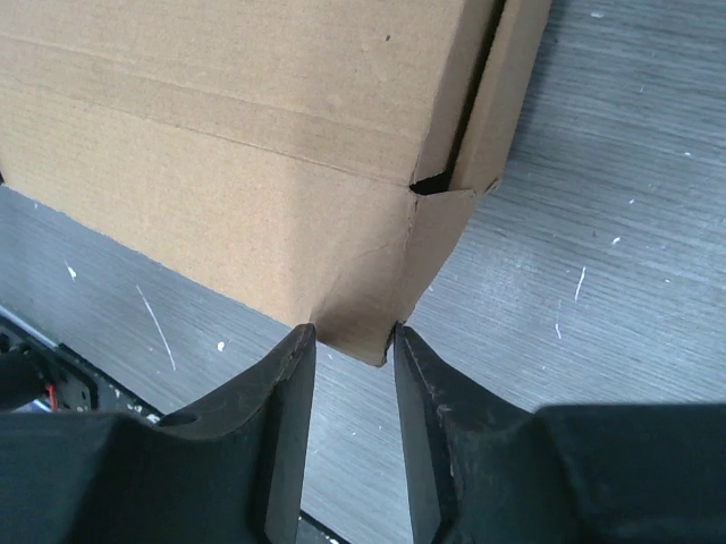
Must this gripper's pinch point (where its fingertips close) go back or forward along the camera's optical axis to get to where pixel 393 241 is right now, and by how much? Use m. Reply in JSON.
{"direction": "back", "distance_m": 0.024}

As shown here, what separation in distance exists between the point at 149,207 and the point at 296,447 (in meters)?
0.115

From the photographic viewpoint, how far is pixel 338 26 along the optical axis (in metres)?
0.120

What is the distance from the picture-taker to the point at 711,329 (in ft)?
0.613

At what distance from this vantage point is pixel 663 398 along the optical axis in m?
0.204

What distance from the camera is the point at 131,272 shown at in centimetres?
37.2

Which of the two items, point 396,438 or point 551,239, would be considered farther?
point 396,438

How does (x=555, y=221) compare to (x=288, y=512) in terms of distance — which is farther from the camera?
(x=555, y=221)

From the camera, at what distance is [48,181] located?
202mm

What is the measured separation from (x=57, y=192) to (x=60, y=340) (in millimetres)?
345

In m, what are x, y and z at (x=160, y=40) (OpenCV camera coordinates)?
(-0.066, -0.080, 0.148)

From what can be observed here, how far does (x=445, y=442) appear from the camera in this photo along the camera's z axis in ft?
0.205

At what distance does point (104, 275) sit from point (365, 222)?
0.349m

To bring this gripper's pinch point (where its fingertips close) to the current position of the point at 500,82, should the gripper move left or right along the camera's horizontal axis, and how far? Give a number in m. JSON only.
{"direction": "right", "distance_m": 0.047}

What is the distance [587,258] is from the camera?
20.1 cm

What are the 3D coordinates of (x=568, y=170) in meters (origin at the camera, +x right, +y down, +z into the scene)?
(0.093, -0.047, 0.194)

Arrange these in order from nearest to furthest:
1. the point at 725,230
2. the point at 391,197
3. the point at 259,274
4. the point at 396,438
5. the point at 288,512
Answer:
the point at 288,512, the point at 391,197, the point at 259,274, the point at 725,230, the point at 396,438

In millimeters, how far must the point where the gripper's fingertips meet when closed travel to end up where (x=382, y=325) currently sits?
15

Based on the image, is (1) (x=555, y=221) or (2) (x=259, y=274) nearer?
(2) (x=259, y=274)

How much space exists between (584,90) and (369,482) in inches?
10.75

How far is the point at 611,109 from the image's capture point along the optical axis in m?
0.179

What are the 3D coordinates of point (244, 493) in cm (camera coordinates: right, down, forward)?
(-1.5, 3.0, 6.1)

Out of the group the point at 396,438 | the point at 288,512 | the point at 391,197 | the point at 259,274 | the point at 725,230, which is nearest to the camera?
the point at 288,512

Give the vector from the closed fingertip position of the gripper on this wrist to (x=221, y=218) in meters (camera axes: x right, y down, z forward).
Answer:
(-0.044, -0.038, 0.004)

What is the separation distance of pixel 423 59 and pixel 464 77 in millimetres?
17

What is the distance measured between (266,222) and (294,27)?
0.058 metres

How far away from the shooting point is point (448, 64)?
0.110m
